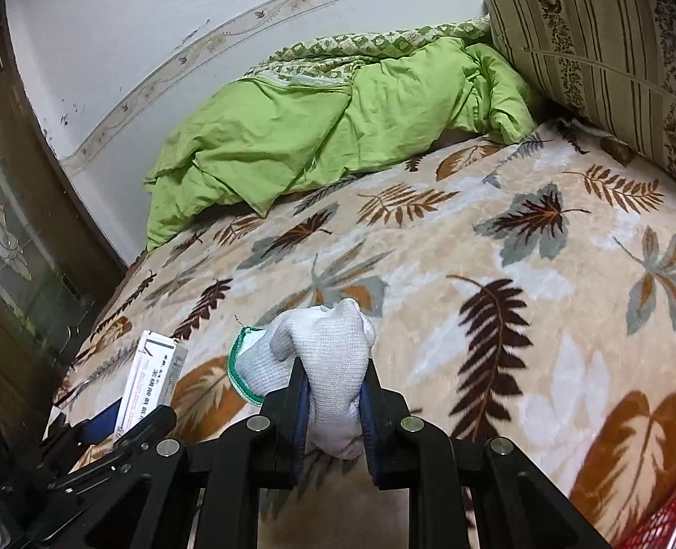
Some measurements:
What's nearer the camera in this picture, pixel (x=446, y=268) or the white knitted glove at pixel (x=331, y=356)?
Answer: white knitted glove at pixel (x=331, y=356)
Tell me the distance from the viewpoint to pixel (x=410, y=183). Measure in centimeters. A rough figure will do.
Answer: 48
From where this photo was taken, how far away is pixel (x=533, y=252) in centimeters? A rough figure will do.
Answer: 25
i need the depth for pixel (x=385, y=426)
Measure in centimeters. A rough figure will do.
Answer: 8
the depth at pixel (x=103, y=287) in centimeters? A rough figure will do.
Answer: 92
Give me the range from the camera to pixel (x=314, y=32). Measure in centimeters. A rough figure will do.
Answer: 69
